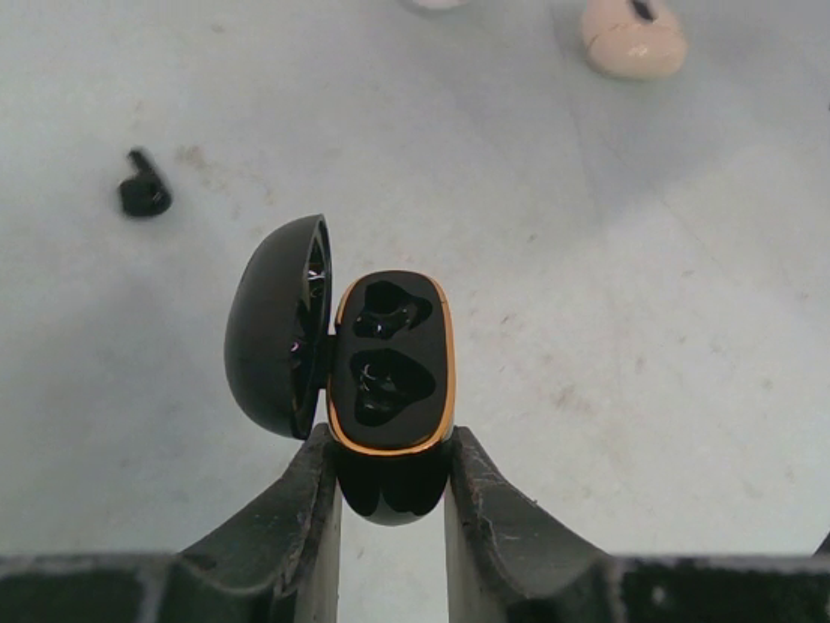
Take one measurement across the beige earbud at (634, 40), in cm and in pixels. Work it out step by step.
Physical span ≈ 5.2 cm
Endpoints: (581, 40), (685, 40)
Span in the image = 685 - 581 = 104 px
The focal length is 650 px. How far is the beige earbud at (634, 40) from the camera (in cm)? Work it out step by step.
Depth = focal length · physical span / span in the image = 650 · 5.2 / 104 = 32.5 cm
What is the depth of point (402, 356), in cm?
11.7
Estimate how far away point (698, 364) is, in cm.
27.1
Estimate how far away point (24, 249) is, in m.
0.21
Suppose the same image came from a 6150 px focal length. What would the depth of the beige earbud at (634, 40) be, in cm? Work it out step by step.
Depth = focal length · physical span / span in the image = 6150 · 5.2 / 104 = 307.5 cm
